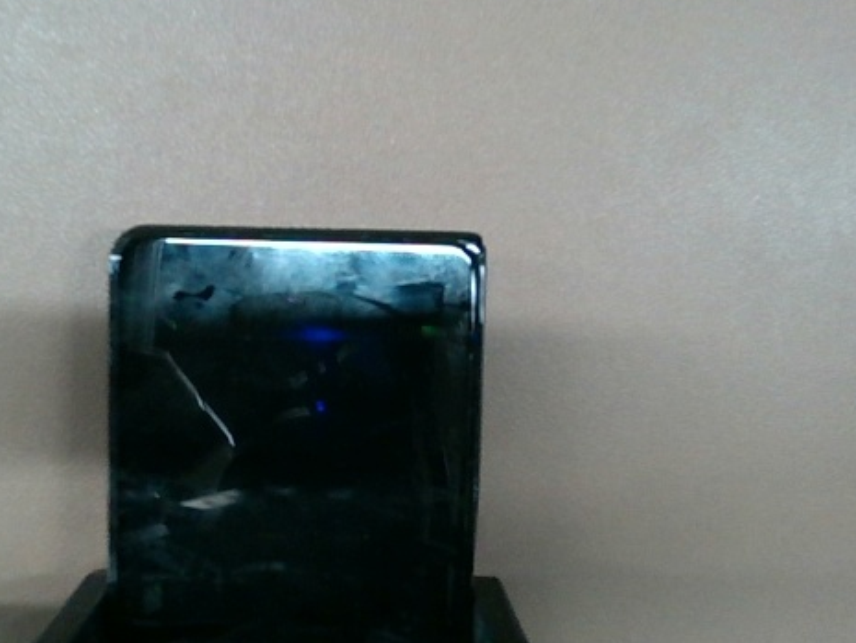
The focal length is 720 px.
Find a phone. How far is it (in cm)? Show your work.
Pixel: (297, 371)
Edges: (111, 494), (476, 502)
Apparent size = sqrt((476 - 111)**2 + (502 - 494)**2) = 365 px
True size ~ 7.0 cm
Depth = focal length * true size / apparent size = 720 * 7.0 / 365 = 13.8 cm
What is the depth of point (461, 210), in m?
0.157
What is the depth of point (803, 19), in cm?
16.6
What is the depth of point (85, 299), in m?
0.144
